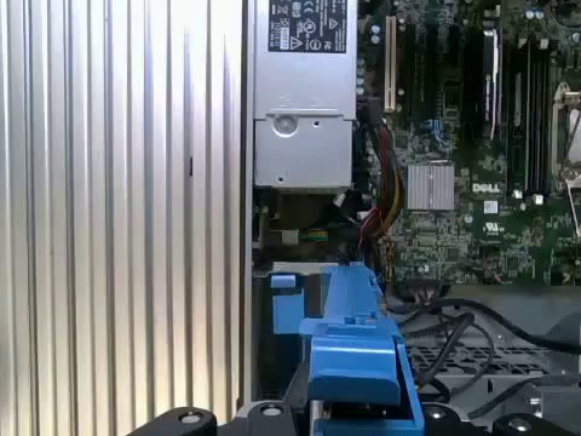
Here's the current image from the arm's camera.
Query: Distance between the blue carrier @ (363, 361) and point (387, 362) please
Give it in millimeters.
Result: 5mm
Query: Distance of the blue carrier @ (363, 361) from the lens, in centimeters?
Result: 11cm
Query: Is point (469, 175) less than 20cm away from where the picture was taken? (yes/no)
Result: no
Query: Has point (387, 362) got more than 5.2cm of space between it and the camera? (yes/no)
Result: yes
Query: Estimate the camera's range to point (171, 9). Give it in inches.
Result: 19in
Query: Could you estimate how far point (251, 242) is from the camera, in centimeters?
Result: 31cm
